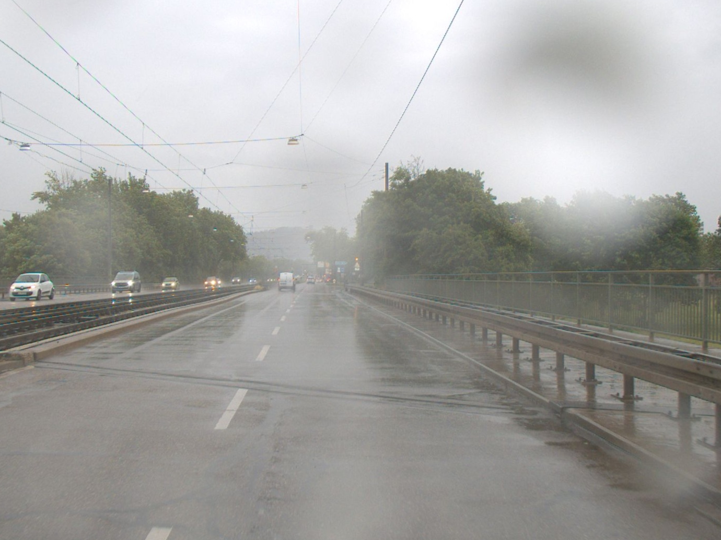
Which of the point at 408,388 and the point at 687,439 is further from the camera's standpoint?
the point at 408,388

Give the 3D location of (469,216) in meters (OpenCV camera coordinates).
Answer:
(9.29, -4.33, 72.00)

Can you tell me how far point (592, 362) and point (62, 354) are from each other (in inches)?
358

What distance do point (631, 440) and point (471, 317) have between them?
33.7 feet

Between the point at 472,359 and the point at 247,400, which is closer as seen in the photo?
the point at 247,400

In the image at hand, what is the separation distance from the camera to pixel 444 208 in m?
73.0

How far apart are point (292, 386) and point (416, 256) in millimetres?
58899

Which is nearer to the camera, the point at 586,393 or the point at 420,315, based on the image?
the point at 586,393

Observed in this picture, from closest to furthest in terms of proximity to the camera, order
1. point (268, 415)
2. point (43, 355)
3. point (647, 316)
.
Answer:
1. point (268, 415)
2. point (43, 355)
3. point (647, 316)

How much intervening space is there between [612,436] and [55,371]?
8480 mm

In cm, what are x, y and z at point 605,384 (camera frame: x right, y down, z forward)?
(315, 140, 1094)

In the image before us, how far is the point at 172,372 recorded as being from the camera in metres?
12.8

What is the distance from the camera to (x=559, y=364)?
12512 millimetres

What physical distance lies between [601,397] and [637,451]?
9.31 ft

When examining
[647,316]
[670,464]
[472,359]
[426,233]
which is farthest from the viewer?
[426,233]

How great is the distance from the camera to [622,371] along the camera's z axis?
908cm

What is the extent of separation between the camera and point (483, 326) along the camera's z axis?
16.3 meters

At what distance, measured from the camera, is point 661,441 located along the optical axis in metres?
7.28

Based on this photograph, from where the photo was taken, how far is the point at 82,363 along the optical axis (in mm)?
13507

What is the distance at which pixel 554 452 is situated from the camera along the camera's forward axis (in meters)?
7.28

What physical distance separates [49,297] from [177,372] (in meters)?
40.9

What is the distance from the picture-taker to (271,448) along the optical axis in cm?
744

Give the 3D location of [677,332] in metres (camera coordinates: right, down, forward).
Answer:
(6.08, 1.14, 16.38)
